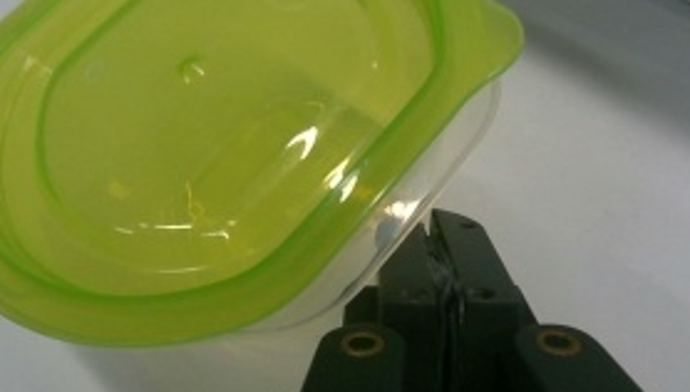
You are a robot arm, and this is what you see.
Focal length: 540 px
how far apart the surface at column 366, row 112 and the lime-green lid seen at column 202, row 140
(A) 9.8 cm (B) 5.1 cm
B
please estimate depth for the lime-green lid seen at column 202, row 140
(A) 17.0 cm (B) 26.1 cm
A
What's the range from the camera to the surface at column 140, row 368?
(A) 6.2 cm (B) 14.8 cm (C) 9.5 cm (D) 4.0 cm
B
